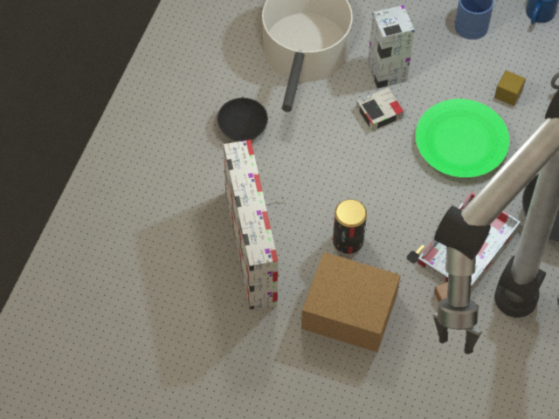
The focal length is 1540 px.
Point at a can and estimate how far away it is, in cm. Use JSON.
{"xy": [349, 226], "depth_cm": 312.2}
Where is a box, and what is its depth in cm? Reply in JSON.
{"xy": [251, 224], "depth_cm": 303.8}
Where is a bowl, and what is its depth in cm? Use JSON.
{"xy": [242, 119], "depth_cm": 339.0}
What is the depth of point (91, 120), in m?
4.166
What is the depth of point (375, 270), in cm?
311.0
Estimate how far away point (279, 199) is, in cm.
328.7
